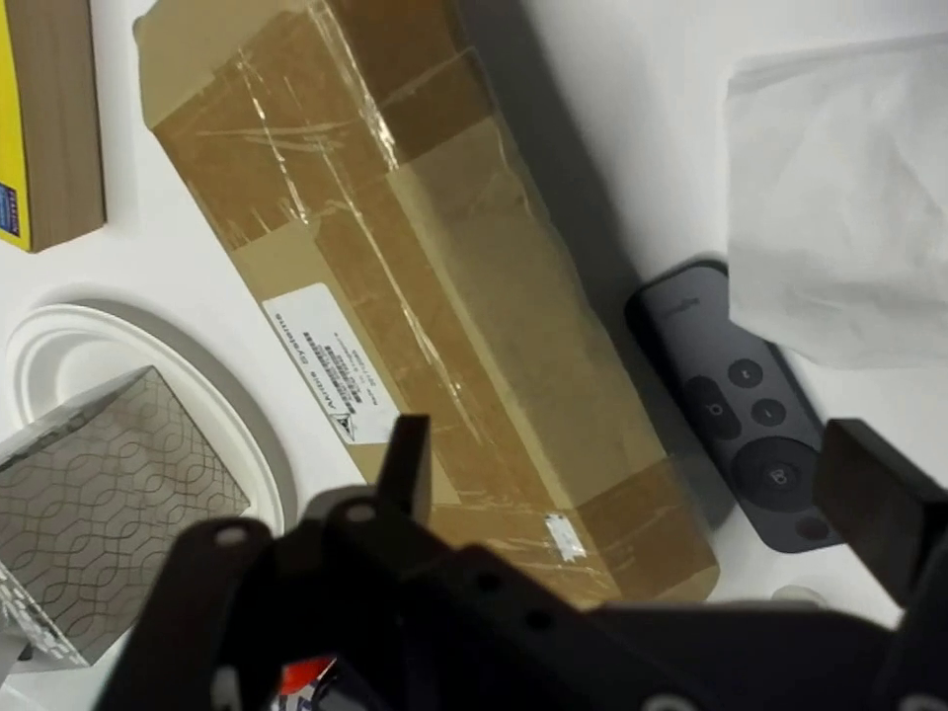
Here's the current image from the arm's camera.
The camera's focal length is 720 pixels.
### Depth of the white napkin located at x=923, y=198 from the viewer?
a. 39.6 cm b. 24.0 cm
b.

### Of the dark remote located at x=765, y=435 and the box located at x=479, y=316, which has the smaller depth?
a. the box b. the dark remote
a.

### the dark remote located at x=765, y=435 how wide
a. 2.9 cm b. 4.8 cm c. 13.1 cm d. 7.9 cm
b.

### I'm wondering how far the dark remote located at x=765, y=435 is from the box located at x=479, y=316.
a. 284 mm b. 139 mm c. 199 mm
b.

